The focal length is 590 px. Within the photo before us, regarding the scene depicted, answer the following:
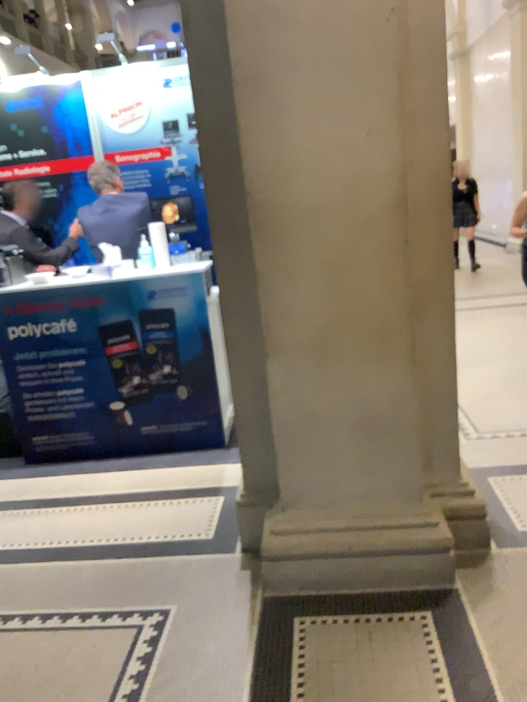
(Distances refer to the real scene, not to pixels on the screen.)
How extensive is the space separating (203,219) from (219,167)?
0.23 m

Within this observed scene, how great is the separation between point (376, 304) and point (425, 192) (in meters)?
0.47

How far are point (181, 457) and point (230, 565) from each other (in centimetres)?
117

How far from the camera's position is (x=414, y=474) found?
87.4 inches

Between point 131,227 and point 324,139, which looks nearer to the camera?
point 324,139

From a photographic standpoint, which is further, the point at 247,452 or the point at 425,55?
the point at 247,452

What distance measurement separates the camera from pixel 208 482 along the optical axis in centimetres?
322

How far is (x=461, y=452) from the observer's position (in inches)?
127

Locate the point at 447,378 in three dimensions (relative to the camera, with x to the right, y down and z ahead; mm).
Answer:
(731, 118, 2365)

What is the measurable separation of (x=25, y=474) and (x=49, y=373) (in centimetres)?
63

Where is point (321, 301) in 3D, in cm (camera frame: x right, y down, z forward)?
(20, -17, 208)

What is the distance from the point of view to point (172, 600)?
229 cm

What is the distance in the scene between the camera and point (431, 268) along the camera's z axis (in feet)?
7.31

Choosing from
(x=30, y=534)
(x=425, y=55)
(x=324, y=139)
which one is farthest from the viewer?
(x=30, y=534)

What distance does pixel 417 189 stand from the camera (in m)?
2.13

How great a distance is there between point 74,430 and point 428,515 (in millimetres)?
2285

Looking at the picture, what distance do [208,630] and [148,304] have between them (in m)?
1.91

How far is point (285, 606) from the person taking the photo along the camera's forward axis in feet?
7.20

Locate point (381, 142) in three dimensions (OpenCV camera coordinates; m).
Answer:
(0.38, -0.67, 1.92)

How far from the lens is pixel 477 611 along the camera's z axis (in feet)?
6.78

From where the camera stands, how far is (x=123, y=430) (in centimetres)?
365

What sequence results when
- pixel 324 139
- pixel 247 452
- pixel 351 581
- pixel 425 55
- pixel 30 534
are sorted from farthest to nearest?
pixel 30 534 > pixel 247 452 > pixel 351 581 > pixel 425 55 > pixel 324 139

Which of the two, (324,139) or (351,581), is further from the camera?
(351,581)
